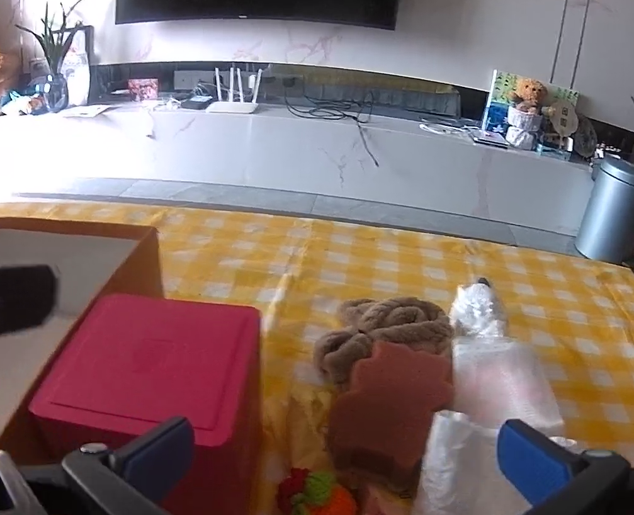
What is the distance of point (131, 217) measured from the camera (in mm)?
684

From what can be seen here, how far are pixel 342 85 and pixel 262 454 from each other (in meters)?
1.841

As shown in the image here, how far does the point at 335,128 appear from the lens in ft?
5.751

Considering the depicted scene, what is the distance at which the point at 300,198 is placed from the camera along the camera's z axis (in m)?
1.844

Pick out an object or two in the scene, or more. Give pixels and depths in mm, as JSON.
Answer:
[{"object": "small orange knitted fruit", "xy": [323, 503], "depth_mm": 260}, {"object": "brown knotted plush", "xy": [386, 327], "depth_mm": 414}, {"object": "yellow checked worktop", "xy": [575, 314], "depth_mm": 537}, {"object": "red lidded box", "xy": [153, 364], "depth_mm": 253}]

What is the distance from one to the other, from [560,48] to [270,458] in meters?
2.005

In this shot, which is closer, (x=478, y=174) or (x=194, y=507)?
(x=194, y=507)

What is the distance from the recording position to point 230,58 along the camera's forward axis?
191.8 cm

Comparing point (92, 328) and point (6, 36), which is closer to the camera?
point (92, 328)

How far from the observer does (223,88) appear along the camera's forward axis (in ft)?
6.367

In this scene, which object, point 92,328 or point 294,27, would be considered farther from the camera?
point 294,27

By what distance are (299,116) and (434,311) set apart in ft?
4.870

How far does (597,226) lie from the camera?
1578mm

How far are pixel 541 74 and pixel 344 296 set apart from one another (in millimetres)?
1733

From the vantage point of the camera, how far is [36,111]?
189.9cm

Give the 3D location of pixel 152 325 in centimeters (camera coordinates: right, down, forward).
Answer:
(-10.4, 4.1, 28.3)

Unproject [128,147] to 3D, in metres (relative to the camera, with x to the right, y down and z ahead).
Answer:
(-0.810, -0.486, 1.888)

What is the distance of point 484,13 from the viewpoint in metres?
1.668
